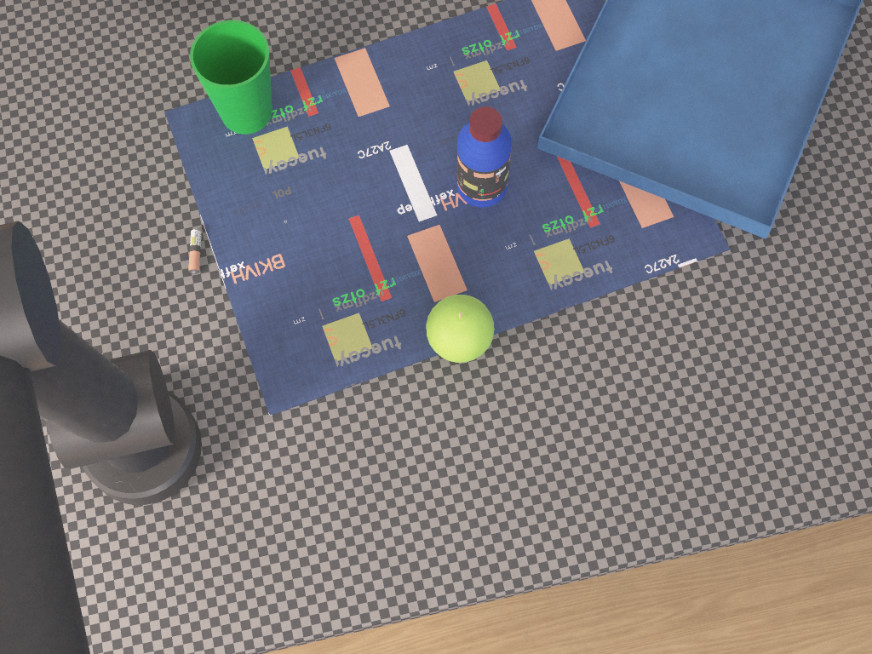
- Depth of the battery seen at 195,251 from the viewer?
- around 4.0ft
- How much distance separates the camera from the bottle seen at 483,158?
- around 3.8ft
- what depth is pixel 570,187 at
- around 4.1ft
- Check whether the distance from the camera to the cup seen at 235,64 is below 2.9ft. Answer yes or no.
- no
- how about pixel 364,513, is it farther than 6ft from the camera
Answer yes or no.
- no
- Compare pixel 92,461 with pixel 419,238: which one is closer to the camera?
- pixel 92,461
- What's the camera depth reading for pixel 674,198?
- around 4.0ft
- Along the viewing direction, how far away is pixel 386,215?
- around 4.1ft
